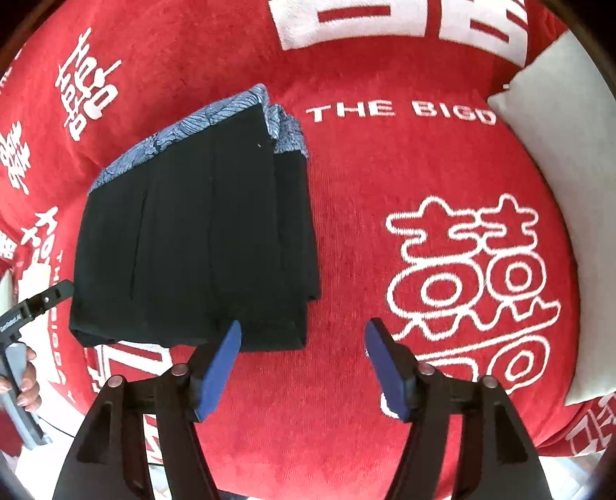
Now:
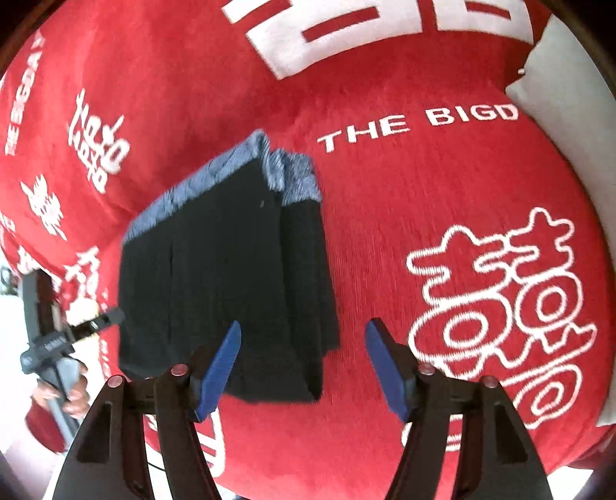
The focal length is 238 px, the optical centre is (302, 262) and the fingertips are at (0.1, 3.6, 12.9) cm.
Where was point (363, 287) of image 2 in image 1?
[343, 242]
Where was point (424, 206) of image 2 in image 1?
[404, 177]
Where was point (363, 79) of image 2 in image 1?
[359, 66]
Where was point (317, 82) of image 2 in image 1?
[316, 61]
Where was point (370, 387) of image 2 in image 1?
[348, 345]
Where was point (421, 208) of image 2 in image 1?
[401, 178]
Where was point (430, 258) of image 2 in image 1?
[408, 221]
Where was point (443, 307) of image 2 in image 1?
[420, 266]
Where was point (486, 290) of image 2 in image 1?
[459, 255]
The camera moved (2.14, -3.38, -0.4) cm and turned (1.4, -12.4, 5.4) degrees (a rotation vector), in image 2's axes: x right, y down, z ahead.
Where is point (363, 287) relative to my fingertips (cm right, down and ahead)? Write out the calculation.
In image 1: (343, 242)
Lens distortion: small
With the camera's turn undone = (343, 242) rotated by (-1.4, 12.4, -5.4) degrees = (397, 240)
Shift in y = 240 - 287 = -47 px
Pixels from centre = 240 - 262 = -22 px
Depth = (focal length * move down - pixels from centre * move ahead) / shift = (238 * (-3.38) - (-22) * (-0.4)) / (-47) = (-804.44 - 8.8) / (-47) = -813.24 / (-47) = 17.3 cm
Right of the camera = (x - centre x) * depth / focal length = (363 - 302) * 17.3 / 238 = 4.4 cm
Down from the camera = (y - centre y) * depth / focal length = (287 - 262) * 17.3 / 238 = 1.8 cm
Offset = (right, down, depth) - fingertips = (4.4, 1.8, 17.3) - (0.1, 3.6, 12.9) = (4.3, -1.8, 4.4) cm
Is that point where the fingertips would close? no
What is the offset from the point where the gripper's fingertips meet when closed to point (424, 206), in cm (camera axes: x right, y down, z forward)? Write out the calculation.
In image 1: (404, 177)
Lens distortion: too large to triangulate
Estimated depth ~ 16.2 cm
Right of the camera ~ 9.3 cm
Down from the camera ~ -4.3 cm
Offset = (right, down, depth) - fingertips = (9.3, -4.3, 16.2) - (0.1, 3.6, 12.9) = (9.2, -7.9, 3.3) cm
Is that point where the fingertips would close? no
